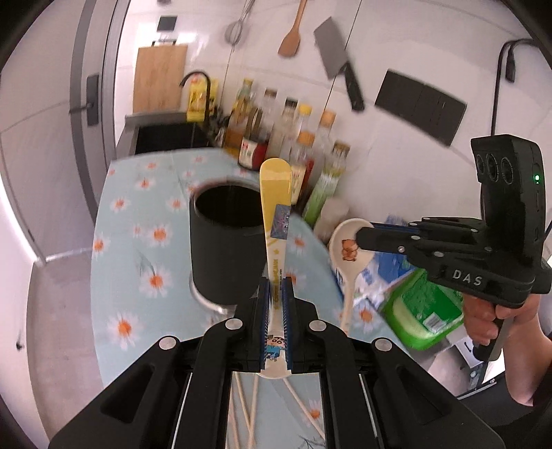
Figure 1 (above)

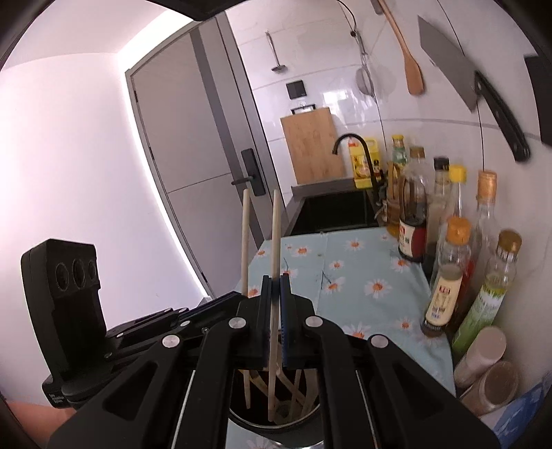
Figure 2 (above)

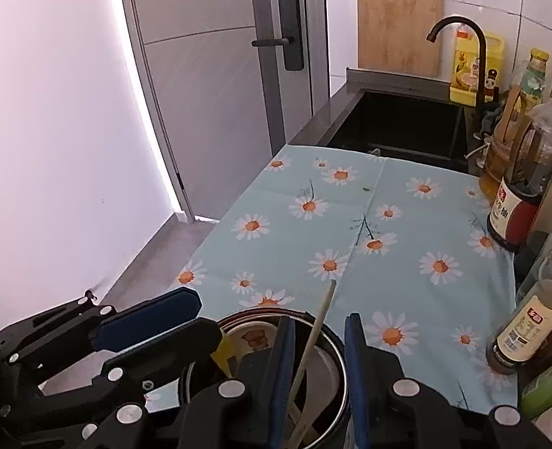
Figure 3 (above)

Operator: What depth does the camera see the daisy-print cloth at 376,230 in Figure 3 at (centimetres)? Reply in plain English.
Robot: About 48.6 centimetres.
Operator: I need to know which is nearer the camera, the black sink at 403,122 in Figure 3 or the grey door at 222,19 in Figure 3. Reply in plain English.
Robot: The black sink, it seems.
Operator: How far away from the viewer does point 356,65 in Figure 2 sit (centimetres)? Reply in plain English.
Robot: About 72.7 centimetres.
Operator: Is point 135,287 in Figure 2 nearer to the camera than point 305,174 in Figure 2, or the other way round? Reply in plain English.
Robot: Should be point 305,174 in Figure 2.
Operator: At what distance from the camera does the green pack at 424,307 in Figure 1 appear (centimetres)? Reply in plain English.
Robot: The depth is 28.5 centimetres.
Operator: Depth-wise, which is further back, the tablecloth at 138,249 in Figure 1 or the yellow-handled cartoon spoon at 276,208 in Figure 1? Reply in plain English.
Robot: The tablecloth, by depth.
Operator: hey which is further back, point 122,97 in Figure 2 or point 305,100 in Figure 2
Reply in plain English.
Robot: Point 122,97 in Figure 2 sits farther back.
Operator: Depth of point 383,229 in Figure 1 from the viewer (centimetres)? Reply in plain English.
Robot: It's roughly 15.3 centimetres from the lens.
